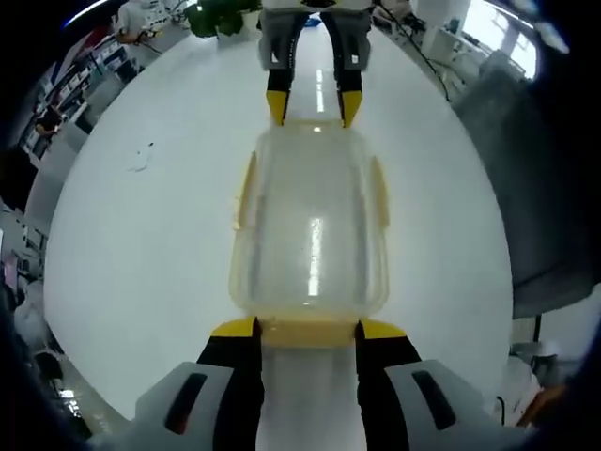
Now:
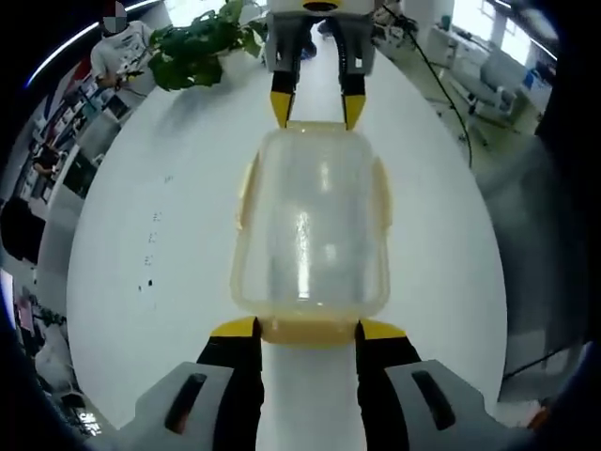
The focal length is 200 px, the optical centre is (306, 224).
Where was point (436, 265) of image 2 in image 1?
[411, 130]
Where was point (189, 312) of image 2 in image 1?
[182, 154]
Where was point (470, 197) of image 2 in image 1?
[441, 108]
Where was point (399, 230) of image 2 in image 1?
[376, 105]
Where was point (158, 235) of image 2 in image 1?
[171, 115]
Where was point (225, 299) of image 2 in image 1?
[222, 136]
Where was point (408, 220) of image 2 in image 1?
[383, 102]
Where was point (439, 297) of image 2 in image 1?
[419, 151]
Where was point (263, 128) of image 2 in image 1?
hidden
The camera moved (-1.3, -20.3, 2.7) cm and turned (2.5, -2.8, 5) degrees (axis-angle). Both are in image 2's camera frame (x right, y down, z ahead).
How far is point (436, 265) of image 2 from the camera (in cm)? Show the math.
In image 1: (411, 130)
Lens distortion: too large to triangulate
Depth ≈ 22.3 cm
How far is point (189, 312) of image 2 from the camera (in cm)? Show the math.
In image 1: (182, 154)
Lens distortion: too large to triangulate
Depth ≈ 22.8 cm
